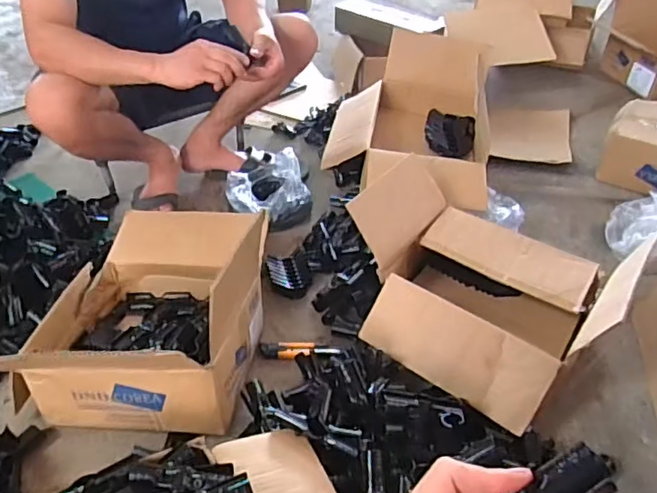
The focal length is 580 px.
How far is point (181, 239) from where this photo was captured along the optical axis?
1185mm

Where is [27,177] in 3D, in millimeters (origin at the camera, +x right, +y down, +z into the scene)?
(-831, -190, 1553)

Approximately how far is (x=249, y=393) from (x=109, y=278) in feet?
1.263

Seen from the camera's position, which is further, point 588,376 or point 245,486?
point 588,376

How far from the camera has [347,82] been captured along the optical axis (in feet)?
6.899

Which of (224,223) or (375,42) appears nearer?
(224,223)

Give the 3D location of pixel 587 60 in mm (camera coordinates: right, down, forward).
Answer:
(1027, -740, 2311)

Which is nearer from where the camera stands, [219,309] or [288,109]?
[219,309]

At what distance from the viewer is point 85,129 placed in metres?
1.138

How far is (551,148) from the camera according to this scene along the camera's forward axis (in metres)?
1.752

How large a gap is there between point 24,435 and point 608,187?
1.542 metres

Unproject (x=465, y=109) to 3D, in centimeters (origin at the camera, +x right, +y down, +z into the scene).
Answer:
(38.9, -39.0, 164.8)

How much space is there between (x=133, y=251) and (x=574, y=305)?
852 millimetres

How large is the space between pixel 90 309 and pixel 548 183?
1257 millimetres

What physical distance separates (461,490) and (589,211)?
137.3cm

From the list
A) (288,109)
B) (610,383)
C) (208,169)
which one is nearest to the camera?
(610,383)

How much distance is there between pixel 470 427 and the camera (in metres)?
0.861

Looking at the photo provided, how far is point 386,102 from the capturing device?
1.663 metres

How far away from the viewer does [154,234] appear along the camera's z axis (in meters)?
1.187

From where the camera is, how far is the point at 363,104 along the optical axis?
60.83 inches

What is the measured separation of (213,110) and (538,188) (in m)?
0.917

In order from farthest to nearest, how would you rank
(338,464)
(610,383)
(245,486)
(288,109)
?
1. (288,109)
2. (610,383)
3. (338,464)
4. (245,486)

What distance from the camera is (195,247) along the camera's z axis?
117.8cm
